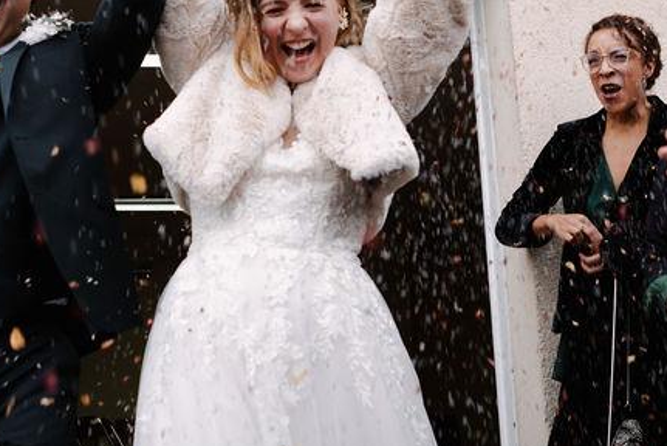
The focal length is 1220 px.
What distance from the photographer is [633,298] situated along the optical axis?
165 inches

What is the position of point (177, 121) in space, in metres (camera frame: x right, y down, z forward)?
(-0.42, -0.27, 3.22)

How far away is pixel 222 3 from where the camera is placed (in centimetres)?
340

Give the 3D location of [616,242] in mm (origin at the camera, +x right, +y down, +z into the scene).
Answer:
(943, 61, 4209)

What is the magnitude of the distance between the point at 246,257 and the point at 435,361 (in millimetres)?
6942

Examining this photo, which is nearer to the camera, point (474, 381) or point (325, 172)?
point (325, 172)

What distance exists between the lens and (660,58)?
465 cm

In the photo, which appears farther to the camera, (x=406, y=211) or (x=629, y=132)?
(x=406, y=211)

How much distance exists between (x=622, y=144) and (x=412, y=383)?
1784mm

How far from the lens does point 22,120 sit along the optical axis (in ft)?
9.89

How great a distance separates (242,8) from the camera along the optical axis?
11.1 ft

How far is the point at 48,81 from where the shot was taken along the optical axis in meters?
3.09

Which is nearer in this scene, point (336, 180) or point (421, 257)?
point (336, 180)

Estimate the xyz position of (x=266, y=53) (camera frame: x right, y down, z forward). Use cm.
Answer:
(-18, -47, 334)

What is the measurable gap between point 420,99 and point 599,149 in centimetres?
135

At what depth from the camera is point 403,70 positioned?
334 cm

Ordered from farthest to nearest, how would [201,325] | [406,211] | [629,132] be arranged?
[406,211] → [629,132] → [201,325]

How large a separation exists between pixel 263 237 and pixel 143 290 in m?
7.26

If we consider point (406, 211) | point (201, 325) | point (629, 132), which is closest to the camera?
point (201, 325)

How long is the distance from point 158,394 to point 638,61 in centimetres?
239

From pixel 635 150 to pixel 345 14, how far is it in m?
1.43

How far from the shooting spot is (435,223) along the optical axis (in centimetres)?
940

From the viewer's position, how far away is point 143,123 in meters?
8.99
